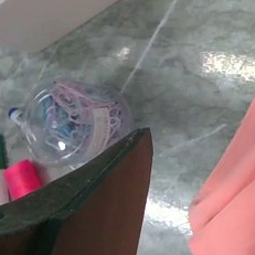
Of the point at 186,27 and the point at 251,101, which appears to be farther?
the point at 186,27

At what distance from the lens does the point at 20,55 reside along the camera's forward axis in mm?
395

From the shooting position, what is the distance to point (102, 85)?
0.344 metres

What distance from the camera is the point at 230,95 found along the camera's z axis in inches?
11.55

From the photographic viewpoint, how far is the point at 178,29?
31.5 cm

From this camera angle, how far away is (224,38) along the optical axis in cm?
29.6

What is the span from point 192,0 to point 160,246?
179mm

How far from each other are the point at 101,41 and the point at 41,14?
4.9cm

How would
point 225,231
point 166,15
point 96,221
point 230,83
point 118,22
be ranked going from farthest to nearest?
point 118,22
point 166,15
point 230,83
point 225,231
point 96,221

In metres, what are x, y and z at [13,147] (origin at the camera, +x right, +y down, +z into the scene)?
(-0.093, 0.015, 0.396)

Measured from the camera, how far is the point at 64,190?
3.86 inches

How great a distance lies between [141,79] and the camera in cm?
33.1

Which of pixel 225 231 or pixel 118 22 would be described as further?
pixel 118 22

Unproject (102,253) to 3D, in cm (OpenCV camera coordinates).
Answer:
(-0.5, 2.7, 10.1)

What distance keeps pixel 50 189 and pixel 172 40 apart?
0.236 metres

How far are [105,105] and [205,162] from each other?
0.080m

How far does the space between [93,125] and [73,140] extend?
16mm

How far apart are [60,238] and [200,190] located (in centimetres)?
23.4

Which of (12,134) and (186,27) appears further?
(12,134)

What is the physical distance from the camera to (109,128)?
1.007 ft

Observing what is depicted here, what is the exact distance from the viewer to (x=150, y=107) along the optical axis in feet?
1.071

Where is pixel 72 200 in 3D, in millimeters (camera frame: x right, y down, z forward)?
(-10, 14, 92)

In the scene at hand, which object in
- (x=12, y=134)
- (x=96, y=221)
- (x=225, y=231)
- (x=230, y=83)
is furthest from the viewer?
(x=12, y=134)
